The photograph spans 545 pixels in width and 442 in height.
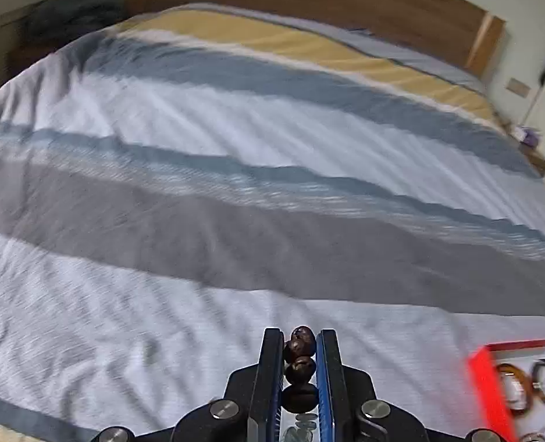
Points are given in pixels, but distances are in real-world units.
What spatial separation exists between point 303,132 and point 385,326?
0.449 metres

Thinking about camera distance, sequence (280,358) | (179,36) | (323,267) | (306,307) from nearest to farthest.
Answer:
(280,358)
(306,307)
(323,267)
(179,36)

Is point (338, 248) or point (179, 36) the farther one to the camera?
point (179, 36)

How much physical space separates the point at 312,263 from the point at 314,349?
322 mm

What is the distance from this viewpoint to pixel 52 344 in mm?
272

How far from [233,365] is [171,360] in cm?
5.7

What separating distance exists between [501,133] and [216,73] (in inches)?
43.07

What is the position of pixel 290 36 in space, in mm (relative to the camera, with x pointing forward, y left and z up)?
(1190, -55, 676)

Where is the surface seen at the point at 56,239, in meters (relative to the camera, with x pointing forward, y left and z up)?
(0.365, 0.254, -0.016)

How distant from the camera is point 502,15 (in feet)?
4.536

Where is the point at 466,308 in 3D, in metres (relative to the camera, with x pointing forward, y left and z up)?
(0.418, -0.258, -0.115)

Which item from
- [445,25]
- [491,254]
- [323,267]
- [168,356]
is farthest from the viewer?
[445,25]

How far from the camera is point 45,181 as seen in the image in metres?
0.434

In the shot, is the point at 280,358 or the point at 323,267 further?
the point at 323,267

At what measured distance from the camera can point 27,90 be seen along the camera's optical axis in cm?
60.6

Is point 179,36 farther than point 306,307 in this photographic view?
Yes

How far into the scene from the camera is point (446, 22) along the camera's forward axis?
1419 millimetres

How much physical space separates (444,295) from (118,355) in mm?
394

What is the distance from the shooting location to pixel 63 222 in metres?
0.388

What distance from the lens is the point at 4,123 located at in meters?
0.519

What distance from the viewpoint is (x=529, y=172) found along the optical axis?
0.975 m

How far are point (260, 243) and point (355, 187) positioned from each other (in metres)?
0.225

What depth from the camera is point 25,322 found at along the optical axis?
27.6 centimetres
